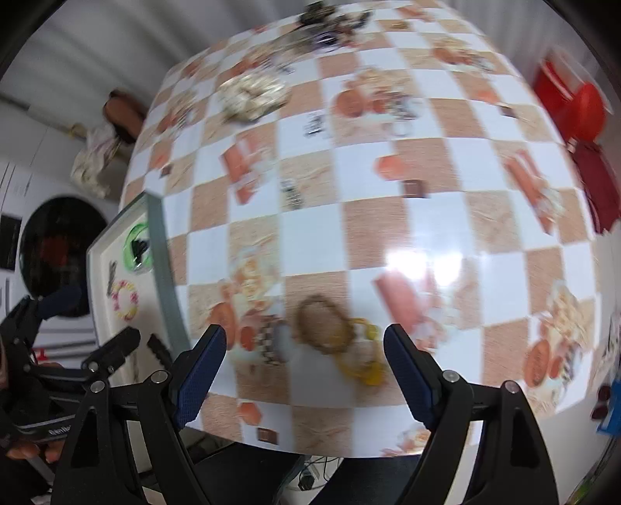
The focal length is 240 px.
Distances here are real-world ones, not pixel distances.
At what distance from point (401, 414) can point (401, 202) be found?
0.206m

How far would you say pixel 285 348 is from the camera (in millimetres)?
226

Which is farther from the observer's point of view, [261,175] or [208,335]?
[261,175]

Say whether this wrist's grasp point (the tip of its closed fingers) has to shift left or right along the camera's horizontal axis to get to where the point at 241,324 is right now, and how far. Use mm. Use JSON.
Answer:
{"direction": "left", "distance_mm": 68}

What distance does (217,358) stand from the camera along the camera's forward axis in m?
0.098

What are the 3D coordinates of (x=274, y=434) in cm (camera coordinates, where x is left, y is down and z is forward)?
(3.3, 18.6, 21.4)

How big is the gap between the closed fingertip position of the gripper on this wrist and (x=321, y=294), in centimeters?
9.6

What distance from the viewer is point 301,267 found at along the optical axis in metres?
0.233

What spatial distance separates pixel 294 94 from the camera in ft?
0.877

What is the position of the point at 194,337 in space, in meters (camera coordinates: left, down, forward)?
(0.134, 0.088, 0.260)

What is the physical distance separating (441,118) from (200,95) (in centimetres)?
40.3

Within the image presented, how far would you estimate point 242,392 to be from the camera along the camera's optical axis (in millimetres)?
233

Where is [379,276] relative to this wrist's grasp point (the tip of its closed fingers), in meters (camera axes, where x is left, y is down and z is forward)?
(-0.067, -0.027, 0.081)

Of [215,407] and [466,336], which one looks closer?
[466,336]

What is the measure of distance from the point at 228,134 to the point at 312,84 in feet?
0.454

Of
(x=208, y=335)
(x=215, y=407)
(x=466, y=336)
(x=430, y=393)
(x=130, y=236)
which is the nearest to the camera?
(x=430, y=393)

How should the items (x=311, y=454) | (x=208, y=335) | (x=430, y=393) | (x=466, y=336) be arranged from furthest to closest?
(x=311, y=454) > (x=466, y=336) > (x=208, y=335) > (x=430, y=393)

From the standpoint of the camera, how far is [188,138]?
315 mm

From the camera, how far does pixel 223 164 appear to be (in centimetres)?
28.1

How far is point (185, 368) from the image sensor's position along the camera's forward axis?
75 millimetres

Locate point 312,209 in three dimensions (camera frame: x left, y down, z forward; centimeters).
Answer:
(-0.8, -5.6, 23.7)

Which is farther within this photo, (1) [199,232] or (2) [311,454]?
(1) [199,232]

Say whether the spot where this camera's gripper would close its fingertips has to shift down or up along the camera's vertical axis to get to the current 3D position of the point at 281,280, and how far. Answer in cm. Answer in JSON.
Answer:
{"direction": "up", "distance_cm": 2.2}

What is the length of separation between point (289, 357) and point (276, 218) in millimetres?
143

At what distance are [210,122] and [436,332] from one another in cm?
40.7

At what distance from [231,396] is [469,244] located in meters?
0.298

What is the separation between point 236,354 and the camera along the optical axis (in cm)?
24.1
